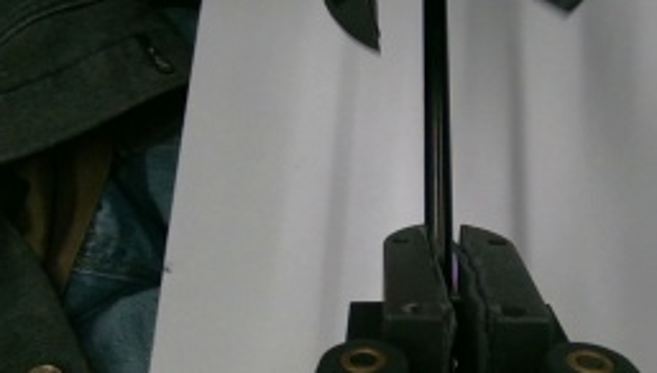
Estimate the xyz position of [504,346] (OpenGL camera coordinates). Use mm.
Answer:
(23, -21, -69)

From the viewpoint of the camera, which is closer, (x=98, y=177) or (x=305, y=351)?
(x=305, y=351)

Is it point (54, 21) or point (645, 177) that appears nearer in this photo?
point (645, 177)

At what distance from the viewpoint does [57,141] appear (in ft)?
0.919

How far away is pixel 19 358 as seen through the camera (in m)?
0.272

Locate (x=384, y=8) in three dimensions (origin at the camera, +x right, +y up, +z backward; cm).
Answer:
(2.3, 7.1, -22.9)

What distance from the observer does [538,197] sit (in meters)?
0.192

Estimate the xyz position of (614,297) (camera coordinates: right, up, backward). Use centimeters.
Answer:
(9.6, -3.7, -17.5)

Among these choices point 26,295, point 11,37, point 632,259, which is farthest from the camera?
point 11,37

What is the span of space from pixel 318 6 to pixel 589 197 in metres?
0.132

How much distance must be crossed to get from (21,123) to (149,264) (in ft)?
0.312

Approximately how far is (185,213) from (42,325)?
0.123 metres

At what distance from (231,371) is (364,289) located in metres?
0.053

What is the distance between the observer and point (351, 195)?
0.668 feet

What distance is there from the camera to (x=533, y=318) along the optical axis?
0.223ft

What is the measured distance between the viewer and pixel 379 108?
0.703ft

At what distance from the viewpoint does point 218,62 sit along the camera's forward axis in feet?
0.764

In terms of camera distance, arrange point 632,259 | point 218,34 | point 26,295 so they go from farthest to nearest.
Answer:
point 26,295
point 218,34
point 632,259

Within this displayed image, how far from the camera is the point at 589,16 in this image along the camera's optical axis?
21.4 centimetres

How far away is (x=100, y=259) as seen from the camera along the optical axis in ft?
1.014

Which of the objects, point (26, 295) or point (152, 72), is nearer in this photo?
point (26, 295)

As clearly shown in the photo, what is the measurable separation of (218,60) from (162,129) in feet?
0.366

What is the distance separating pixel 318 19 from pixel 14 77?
0.163 m
